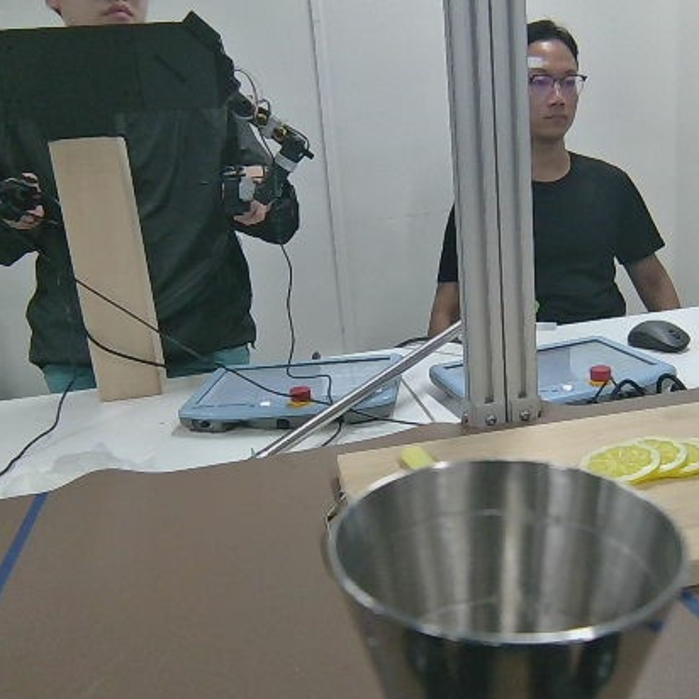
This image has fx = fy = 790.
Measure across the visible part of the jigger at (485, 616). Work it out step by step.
True size ≈ 4.6 cm
Endpoints: (353, 616), (664, 616)
Size in pixels = 664 - 353 = 311 px
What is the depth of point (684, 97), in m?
2.77
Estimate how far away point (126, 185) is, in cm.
117.8
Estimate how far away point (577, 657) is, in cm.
10.8
